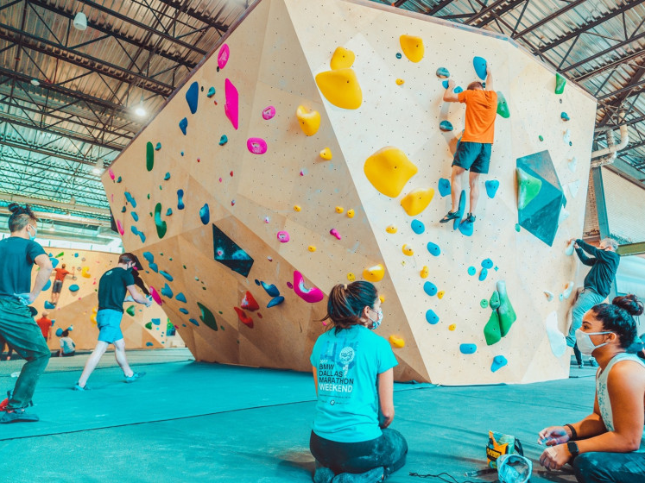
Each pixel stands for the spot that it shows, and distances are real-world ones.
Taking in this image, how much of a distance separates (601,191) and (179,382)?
1399 centimetres

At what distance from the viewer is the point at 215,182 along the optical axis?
4.90m

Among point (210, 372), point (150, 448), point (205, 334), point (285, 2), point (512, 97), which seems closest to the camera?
point (150, 448)

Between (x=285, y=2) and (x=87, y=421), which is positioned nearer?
(x=87, y=421)

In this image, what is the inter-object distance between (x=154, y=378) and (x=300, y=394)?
2.46 meters

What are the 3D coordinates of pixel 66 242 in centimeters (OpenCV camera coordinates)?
(-1460, 7, 2542)

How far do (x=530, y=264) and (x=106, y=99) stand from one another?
11863 mm

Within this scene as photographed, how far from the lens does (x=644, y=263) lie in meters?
14.2

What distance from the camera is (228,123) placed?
15.3 ft

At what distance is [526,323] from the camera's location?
453cm

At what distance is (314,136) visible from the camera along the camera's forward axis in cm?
398

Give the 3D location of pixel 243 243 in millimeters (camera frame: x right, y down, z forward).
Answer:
(-875, 24, 4846)

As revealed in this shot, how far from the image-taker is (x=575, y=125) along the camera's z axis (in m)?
5.33

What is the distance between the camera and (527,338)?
14.9 feet

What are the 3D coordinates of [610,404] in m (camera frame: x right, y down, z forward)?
(1.03, 0.59, 1.51)

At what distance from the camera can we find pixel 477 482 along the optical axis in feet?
5.04

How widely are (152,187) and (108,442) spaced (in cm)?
447

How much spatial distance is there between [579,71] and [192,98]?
31.6 feet

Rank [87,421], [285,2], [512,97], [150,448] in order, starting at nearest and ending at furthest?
[150,448], [87,421], [285,2], [512,97]

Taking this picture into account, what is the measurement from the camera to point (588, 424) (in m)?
1.69

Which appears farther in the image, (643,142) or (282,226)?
(643,142)

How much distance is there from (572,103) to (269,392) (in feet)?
16.2

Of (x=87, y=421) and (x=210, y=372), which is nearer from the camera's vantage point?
(x=87, y=421)
